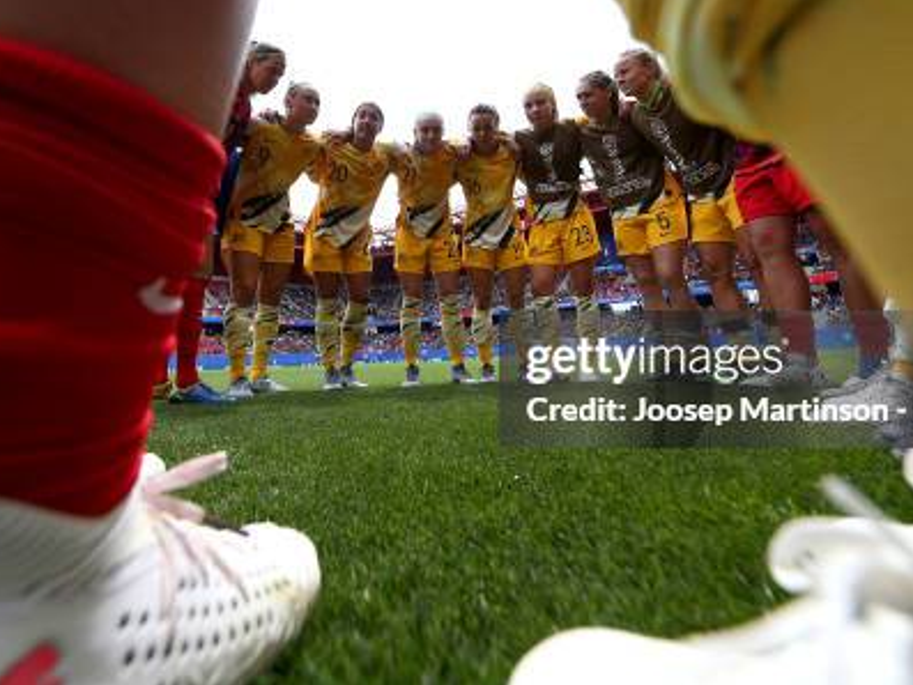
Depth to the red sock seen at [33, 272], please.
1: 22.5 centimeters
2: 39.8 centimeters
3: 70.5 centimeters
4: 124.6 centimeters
2
